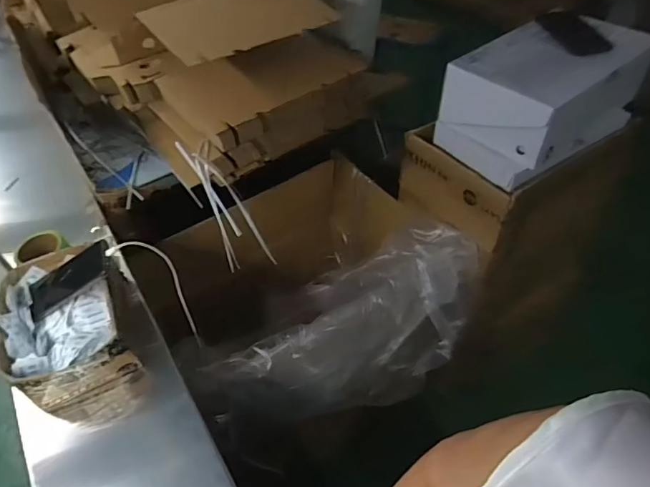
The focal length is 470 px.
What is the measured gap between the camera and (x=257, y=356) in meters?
0.870

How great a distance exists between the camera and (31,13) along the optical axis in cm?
172.3

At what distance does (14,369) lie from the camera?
0.663 meters

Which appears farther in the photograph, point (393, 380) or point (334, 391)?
point (393, 380)

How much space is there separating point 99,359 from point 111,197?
19.13 inches

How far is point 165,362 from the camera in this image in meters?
0.736

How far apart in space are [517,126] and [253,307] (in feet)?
2.982

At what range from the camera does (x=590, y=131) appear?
91.6 cm

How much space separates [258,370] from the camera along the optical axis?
87.1 cm

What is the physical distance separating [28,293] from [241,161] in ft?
1.545

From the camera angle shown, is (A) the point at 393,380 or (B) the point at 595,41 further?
(A) the point at 393,380

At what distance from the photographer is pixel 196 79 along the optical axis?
1067 millimetres

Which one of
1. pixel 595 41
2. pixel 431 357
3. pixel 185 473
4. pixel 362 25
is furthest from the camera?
pixel 362 25

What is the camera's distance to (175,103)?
1.105 m

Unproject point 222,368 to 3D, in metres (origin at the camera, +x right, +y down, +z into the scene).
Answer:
(-0.190, 0.232, 0.855)

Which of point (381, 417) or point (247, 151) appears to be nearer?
point (247, 151)

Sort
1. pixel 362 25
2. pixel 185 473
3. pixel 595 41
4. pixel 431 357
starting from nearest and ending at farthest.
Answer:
pixel 185 473, pixel 595 41, pixel 431 357, pixel 362 25

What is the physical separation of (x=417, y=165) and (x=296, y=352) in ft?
1.564

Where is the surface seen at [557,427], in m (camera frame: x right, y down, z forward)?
(0.094, 0.075, 0.193)

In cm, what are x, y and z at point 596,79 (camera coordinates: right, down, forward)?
(46.3, -28.1, 81.2)

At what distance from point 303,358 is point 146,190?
1.770 ft

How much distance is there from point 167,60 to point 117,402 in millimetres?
784

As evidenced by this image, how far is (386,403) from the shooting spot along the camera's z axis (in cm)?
110.3
